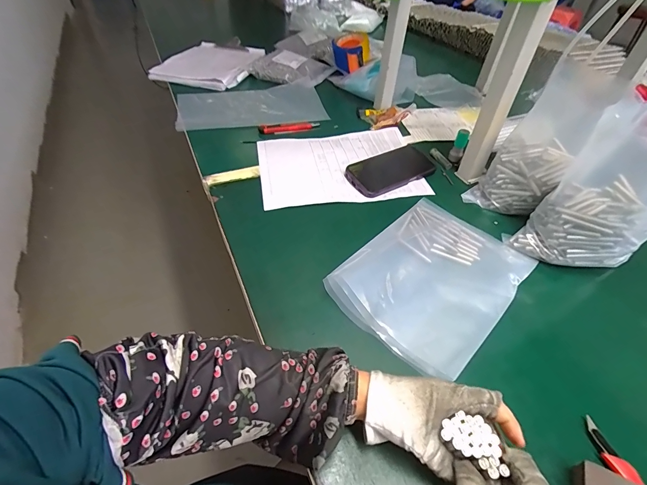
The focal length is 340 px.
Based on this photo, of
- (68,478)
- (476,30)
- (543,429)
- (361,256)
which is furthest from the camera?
(476,30)

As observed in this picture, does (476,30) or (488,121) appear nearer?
(488,121)

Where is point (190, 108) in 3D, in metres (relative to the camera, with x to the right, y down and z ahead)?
(-0.322, -0.323, 0.826)

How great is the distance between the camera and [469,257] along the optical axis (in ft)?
1.598

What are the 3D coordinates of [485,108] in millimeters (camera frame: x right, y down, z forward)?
(259, -214, 547)

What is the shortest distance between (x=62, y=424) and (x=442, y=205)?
1.813 feet

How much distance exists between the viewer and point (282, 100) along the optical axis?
851 millimetres

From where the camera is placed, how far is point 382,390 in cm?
30.0

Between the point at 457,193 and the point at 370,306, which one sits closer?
the point at 370,306

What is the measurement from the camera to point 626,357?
0.398m

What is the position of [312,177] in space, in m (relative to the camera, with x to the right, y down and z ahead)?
(-0.019, -0.113, 0.599)

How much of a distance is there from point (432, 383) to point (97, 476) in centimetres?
25.5

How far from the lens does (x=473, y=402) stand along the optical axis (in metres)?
0.286

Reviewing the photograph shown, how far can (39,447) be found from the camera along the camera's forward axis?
18.8 cm

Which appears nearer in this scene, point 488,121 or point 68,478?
point 68,478

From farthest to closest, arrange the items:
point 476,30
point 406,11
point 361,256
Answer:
point 476,30 → point 406,11 → point 361,256

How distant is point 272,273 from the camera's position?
2.071 feet

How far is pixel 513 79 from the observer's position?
1.648 feet

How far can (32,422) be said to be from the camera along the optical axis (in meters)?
0.194

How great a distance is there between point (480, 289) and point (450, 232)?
99mm

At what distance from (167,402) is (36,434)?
0.295 feet

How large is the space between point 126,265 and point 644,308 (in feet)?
7.079

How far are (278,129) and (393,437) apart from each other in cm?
62.5
